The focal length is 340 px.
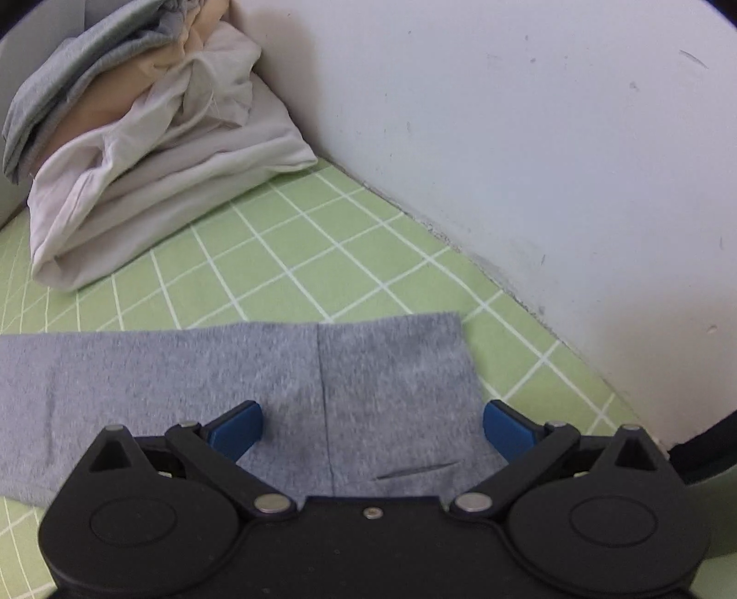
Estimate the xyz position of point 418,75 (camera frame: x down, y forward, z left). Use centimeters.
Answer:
(-14.3, 16.4, -2.5)

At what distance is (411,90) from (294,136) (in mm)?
125

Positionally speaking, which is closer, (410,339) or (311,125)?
(410,339)

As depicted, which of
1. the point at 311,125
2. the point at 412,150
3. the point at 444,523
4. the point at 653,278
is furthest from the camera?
the point at 311,125

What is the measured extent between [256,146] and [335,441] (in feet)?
0.760

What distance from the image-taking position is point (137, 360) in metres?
0.160

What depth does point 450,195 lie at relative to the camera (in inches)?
7.96

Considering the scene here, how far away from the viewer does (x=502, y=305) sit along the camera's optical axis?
19.2 centimetres

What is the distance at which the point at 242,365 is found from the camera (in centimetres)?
15.9

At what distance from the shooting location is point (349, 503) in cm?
5.5

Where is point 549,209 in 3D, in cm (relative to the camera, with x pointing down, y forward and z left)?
(-5.6, 15.4, -9.0)

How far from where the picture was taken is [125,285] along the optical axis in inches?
7.82

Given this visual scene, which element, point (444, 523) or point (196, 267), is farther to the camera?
point (196, 267)

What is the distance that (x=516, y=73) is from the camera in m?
0.123

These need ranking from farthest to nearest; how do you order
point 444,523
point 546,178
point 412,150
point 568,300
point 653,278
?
point 412,150, point 568,300, point 546,178, point 653,278, point 444,523

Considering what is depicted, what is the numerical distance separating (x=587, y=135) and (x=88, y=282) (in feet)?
1.098

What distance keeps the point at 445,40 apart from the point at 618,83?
0.095m

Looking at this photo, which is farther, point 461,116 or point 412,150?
point 412,150

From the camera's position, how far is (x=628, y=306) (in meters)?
0.141

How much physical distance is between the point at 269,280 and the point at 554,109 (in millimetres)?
183

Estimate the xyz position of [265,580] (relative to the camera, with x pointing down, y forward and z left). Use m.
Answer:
(0.038, 0.036, 0.016)

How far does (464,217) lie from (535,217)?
0.166 feet

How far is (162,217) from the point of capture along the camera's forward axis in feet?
0.706
